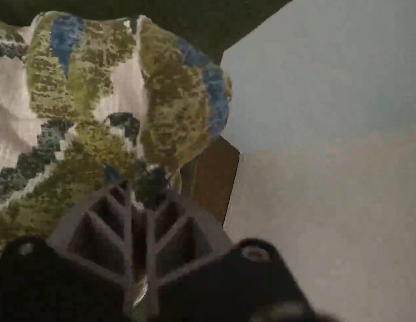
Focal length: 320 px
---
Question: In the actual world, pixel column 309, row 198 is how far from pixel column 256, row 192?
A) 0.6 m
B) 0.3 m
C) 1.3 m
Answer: B)

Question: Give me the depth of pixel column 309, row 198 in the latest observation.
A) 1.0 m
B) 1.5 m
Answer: B)

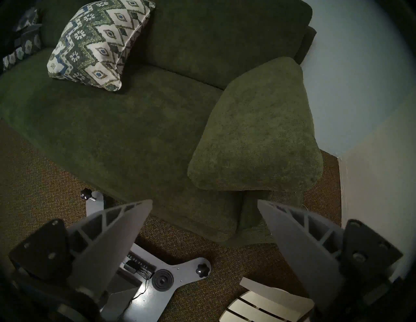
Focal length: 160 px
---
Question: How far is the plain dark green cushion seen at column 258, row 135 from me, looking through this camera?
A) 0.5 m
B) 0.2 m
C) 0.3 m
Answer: C)

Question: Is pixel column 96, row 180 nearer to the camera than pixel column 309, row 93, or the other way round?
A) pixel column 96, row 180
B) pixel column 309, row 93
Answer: A)

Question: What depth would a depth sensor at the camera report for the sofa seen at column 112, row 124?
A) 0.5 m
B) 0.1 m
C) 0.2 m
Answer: A)

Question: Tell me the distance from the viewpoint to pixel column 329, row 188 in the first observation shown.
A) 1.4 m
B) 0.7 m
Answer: A)

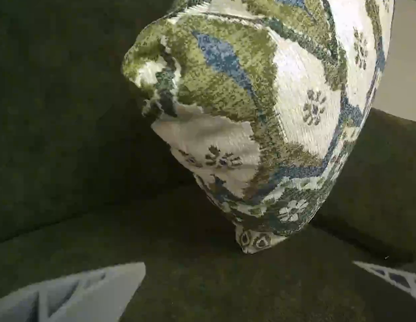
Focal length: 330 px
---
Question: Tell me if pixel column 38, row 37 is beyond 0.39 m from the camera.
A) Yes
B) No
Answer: A)

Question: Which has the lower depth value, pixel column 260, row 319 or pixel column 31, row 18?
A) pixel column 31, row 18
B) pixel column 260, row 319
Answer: B)

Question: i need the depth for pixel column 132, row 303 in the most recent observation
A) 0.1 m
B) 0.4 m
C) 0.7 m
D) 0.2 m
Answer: B)

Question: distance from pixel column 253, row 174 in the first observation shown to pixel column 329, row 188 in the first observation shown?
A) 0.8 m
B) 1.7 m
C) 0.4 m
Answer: C)

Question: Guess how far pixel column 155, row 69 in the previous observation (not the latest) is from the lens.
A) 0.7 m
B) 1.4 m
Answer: A)

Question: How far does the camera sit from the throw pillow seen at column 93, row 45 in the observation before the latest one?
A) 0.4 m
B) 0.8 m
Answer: A)

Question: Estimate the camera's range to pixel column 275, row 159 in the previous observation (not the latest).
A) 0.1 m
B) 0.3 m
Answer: B)

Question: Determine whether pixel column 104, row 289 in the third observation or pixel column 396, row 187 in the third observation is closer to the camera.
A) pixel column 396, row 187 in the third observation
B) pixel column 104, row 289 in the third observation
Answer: B)

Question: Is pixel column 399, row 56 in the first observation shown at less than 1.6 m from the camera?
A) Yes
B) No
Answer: A)

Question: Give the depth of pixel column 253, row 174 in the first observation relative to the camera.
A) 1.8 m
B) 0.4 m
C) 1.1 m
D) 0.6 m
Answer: A)

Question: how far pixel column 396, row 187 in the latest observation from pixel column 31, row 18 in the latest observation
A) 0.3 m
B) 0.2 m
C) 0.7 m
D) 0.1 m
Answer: C)

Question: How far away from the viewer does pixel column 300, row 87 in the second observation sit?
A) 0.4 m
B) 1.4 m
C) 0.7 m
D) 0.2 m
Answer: A)

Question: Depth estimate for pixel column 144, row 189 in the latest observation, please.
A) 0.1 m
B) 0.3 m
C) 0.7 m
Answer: C)

